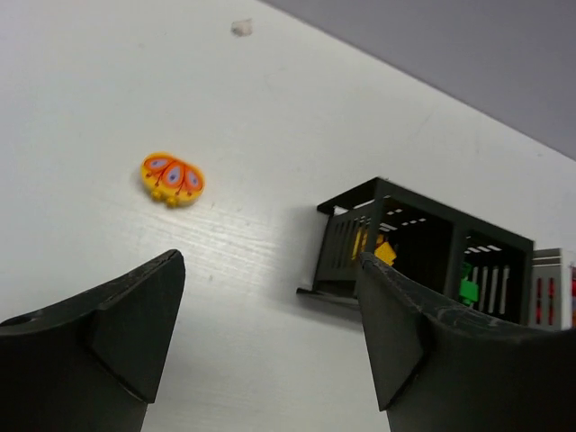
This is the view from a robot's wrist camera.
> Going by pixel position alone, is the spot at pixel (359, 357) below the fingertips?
yes
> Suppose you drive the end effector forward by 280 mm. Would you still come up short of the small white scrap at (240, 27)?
yes
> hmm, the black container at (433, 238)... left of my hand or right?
right
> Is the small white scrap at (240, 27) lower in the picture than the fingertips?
no
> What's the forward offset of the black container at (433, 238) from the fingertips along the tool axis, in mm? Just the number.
123
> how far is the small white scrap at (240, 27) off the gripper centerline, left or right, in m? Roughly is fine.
left: 0.05
